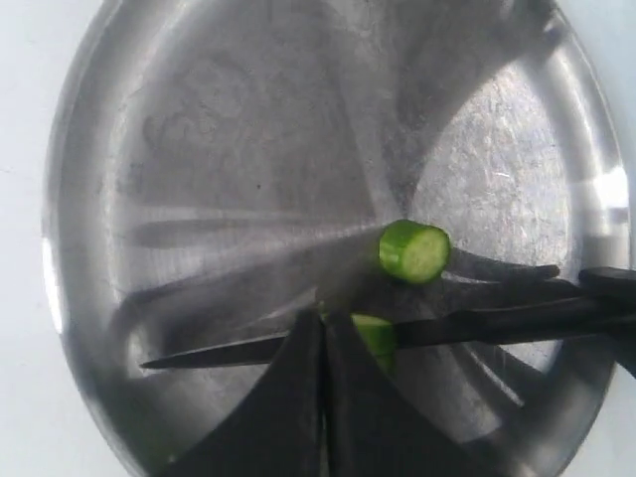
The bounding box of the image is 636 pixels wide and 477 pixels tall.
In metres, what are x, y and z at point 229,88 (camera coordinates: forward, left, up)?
(0.168, 0.030, 0.044)

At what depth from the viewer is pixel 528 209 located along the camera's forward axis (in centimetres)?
21.8

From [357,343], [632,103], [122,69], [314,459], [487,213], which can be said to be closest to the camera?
[314,459]

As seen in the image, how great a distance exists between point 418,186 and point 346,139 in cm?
3.6

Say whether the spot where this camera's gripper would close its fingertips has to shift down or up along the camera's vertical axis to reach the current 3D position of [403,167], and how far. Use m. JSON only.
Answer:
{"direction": "up", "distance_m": 0.051}

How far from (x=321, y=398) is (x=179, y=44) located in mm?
126

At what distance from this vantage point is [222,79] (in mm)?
167

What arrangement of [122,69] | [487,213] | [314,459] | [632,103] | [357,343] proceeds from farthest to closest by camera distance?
[632,103] → [487,213] → [122,69] → [357,343] → [314,459]

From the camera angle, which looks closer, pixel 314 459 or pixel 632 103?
pixel 314 459

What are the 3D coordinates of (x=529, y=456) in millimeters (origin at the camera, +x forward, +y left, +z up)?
(197, -85, -96)

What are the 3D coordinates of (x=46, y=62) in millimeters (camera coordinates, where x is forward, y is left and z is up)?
(148, 81, 46)

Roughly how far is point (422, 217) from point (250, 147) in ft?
0.241

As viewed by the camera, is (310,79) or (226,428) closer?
(226,428)

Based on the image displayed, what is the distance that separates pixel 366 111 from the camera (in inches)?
7.34

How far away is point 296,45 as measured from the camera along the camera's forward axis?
6.98 inches

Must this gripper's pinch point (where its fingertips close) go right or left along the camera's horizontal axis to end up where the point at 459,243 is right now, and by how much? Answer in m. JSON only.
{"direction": "right", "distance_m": 0.057}

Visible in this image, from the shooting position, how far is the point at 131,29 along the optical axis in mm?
157

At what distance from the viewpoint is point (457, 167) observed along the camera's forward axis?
0.203 m

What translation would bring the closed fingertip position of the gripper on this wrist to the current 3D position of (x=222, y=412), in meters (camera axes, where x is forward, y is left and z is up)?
(0.034, 0.031, -0.029)

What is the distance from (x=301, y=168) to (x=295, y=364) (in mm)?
96

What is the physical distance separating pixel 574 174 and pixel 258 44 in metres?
0.159

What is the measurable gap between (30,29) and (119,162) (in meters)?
0.046

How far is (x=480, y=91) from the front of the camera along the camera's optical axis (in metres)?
0.211

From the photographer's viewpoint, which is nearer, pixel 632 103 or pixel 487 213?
pixel 487 213

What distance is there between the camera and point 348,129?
0.601 ft

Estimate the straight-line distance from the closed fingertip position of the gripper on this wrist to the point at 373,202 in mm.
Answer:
78

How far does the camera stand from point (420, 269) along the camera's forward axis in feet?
0.556
